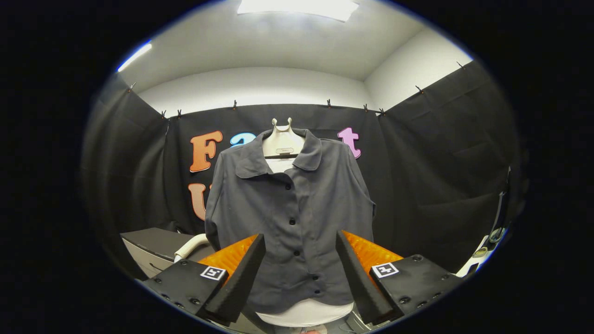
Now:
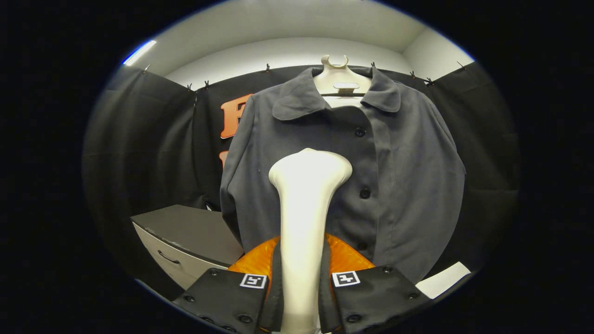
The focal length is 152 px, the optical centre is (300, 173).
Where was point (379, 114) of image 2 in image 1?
[303, 172]
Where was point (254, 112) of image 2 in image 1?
[223, 168]
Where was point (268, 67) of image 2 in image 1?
[235, 104]
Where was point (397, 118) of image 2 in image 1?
[317, 173]
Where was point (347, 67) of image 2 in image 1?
[290, 129]
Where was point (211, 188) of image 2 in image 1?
[180, 215]
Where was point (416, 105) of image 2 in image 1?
[335, 160]
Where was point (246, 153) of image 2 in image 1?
[220, 198]
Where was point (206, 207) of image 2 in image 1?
[177, 231]
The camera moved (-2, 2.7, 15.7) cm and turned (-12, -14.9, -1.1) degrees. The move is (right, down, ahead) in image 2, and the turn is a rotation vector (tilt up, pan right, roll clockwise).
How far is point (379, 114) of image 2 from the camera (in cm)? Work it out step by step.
Same point in image 1: (303, 172)
Lens distortion: too large to triangulate
Depth ≈ 19.6 cm
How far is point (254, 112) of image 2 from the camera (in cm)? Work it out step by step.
Same point in image 1: (223, 168)
Lens distortion: too large to triangulate
Depth ≈ 23.7 cm
